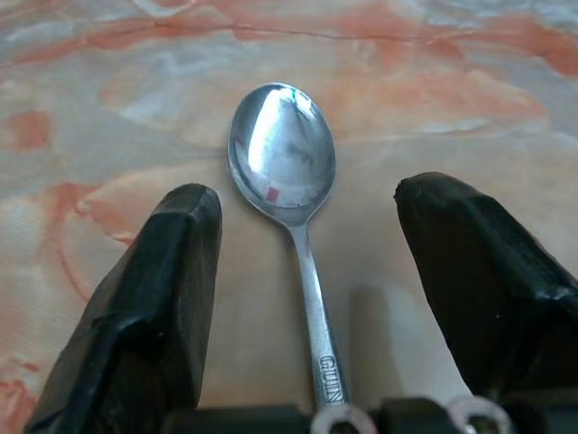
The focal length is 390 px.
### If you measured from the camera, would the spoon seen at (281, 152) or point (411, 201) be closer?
Point (411, 201) is nearer the lens.

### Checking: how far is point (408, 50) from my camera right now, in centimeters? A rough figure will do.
I'd estimate 20 centimeters.

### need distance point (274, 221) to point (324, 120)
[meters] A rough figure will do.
My estimate is 0.05 meters.

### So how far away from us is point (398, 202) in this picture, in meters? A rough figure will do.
Maybe 0.11 meters.

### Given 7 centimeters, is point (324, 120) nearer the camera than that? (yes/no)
no

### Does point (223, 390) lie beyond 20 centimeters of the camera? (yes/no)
no

